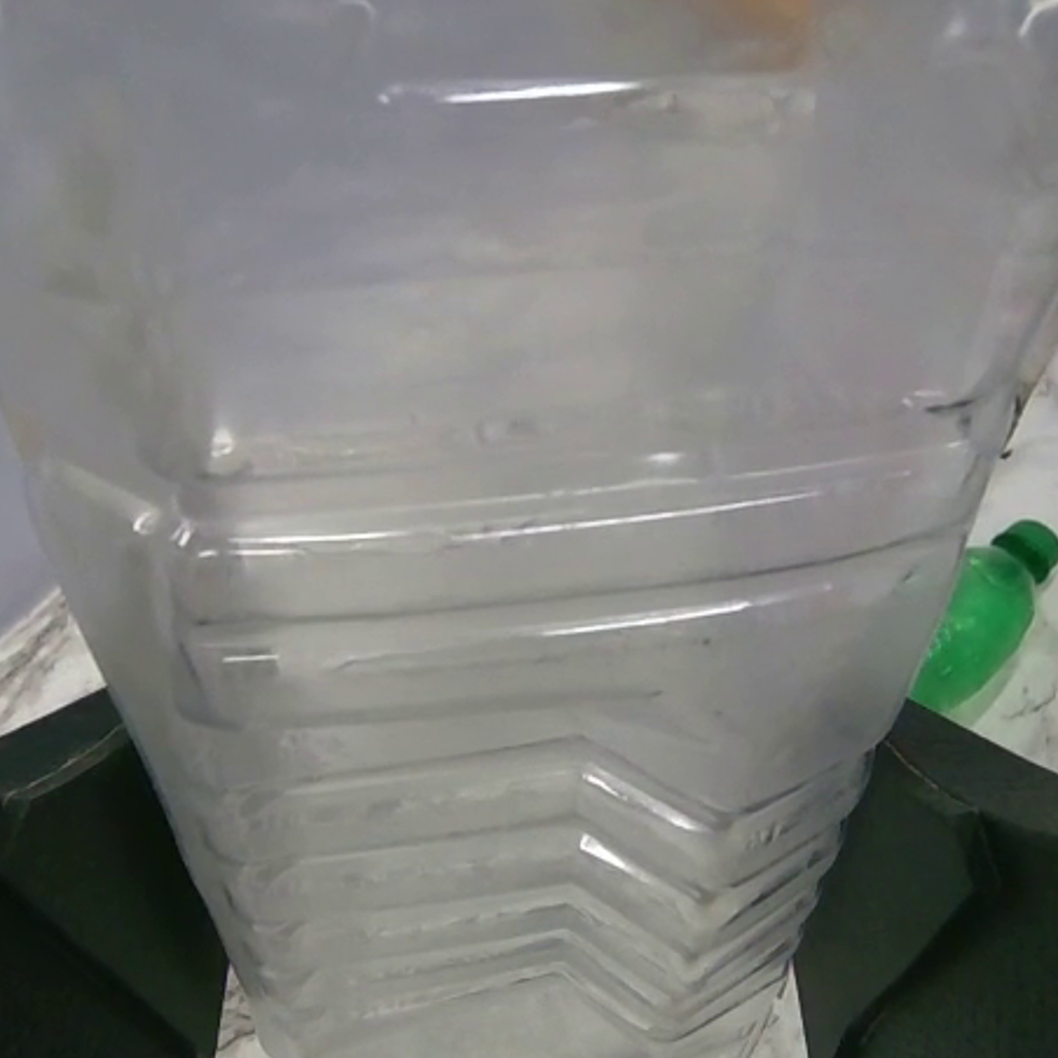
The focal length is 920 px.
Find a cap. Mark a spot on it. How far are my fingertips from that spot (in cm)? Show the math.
Where the fingertips would meet: pixel (520, 631), depth ≈ 14.9 cm
Cap: pixel (1026, 539), depth ≈ 46.9 cm
Ahead = object depth - fingertip depth = 46.9 - 14.9 = 32.0 cm
Right of the fingertips ≈ 24.5 cm
Down from the fingertips ≈ -0.6 cm
Total distance = √(ahead² + right² + down²) = √(32.0² + 24.5² + (-0.6)²) = 40.3 cm
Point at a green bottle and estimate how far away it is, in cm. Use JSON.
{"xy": [988, 619], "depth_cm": 43.4}
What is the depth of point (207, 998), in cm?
11.1
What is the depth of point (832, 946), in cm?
10.5
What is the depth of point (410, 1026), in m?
0.078
